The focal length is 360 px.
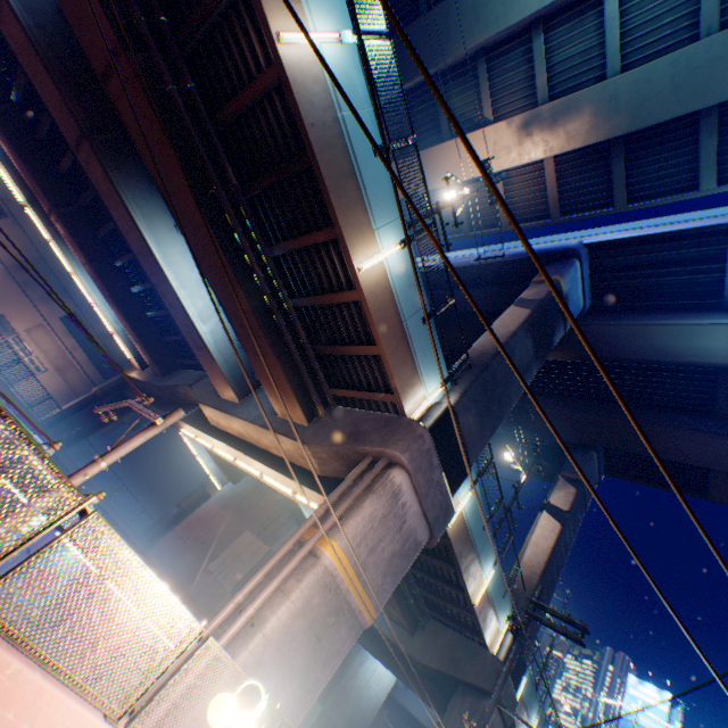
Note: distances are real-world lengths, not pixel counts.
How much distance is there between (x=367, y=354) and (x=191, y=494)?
34772mm

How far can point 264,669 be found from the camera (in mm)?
7695

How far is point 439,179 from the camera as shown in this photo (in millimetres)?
21031

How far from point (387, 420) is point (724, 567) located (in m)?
9.20

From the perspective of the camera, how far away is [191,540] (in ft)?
82.6

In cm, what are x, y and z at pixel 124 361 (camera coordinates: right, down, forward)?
(-2732, -32, 4153)

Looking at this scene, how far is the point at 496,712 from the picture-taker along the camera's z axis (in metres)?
16.6

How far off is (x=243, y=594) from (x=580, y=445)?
25.6m

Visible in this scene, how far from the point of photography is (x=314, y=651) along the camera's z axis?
8641 millimetres

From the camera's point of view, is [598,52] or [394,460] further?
[598,52]

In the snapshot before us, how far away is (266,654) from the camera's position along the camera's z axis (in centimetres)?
771

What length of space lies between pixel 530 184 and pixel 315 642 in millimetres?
22220

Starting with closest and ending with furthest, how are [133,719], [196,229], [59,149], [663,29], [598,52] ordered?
[133,719] < [196,229] < [663,29] < [598,52] < [59,149]

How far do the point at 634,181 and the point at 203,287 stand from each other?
20222mm

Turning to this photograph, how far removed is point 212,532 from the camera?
2520 centimetres

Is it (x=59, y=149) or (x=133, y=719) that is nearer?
(x=133, y=719)

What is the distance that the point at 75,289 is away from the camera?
38.0 metres

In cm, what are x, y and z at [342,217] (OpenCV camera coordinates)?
(-53, -369, 919)

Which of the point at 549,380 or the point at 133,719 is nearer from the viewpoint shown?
the point at 133,719

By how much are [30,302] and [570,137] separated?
1825 inches

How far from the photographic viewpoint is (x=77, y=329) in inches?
1535

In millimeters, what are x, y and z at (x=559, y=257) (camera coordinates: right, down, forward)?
(10987, -5990, 20500)

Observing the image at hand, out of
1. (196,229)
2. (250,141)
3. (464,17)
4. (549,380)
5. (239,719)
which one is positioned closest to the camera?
(239,719)
